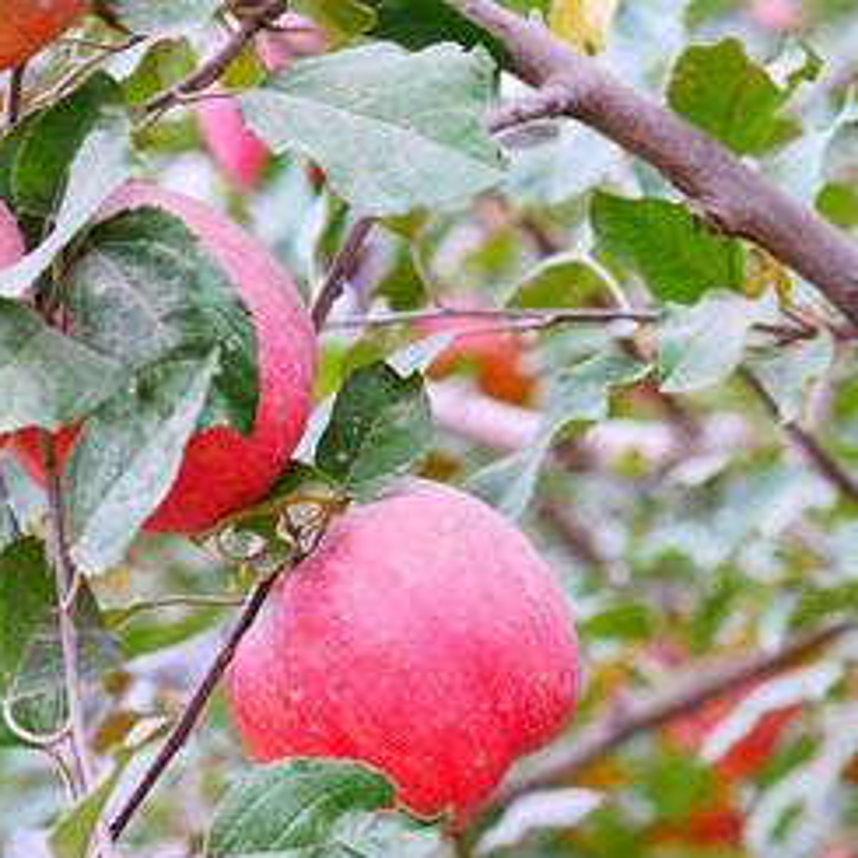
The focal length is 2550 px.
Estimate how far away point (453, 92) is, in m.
0.571
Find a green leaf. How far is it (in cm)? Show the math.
Location: (383, 124)
Opposite edges: (239, 99), (495, 145)
Apparent size = sqrt((495 - 239)^2 + (145 - 99)^2) = 260 px
Physical size: about 5.8 cm
Depth = focal length * physical size / apparent size = 2550 * 5.8 / 260 = 56.9 cm
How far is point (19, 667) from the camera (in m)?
0.591
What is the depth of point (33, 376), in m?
0.542
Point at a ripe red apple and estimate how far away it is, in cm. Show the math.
Location: (414, 649)
Opposite edges: (229, 695), (569, 614)
Apparent size = sqrt((569 - 229)^2 + (695 - 614)^2) = 350 px
Physical size: about 8.5 cm
Depth = focal length * physical size / apparent size = 2550 * 8.5 / 350 = 61.9 cm
